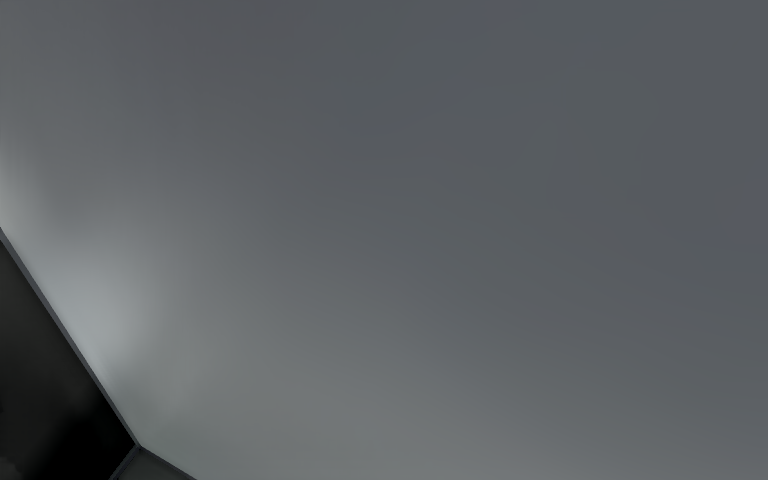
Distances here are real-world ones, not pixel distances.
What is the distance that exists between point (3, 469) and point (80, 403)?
5.6cm

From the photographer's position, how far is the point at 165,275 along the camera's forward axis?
22.4 centimetres

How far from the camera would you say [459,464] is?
22.2 cm

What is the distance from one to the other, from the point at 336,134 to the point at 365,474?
20.0 centimetres

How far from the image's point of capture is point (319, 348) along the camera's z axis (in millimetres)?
207

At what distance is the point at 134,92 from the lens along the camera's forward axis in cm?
15.0

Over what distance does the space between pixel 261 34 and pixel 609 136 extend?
0.062 metres

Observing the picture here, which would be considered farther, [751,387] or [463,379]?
[463,379]

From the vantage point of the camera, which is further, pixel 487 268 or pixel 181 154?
pixel 181 154

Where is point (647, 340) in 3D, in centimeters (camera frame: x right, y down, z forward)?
(5.1, 2.0, 12.7)

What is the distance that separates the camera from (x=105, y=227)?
0.218 metres

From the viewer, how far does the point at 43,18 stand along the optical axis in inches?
5.72

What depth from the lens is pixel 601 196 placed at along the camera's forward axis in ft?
0.348

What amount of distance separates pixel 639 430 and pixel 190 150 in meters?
0.125

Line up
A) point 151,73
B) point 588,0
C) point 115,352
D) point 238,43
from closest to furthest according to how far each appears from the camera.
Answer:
point 588,0 → point 238,43 → point 151,73 → point 115,352

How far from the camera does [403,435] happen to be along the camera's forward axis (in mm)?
227

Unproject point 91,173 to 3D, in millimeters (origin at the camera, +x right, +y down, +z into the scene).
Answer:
(-87, -20, 192)

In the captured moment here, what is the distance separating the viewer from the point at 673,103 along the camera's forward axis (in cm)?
8.8

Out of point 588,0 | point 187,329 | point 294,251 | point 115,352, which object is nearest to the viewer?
point 588,0

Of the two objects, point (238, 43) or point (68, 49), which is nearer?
point (238, 43)

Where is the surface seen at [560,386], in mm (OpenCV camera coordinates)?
(42, 35, 155)

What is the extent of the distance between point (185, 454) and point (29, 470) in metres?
0.100

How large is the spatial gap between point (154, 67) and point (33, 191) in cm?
11.5
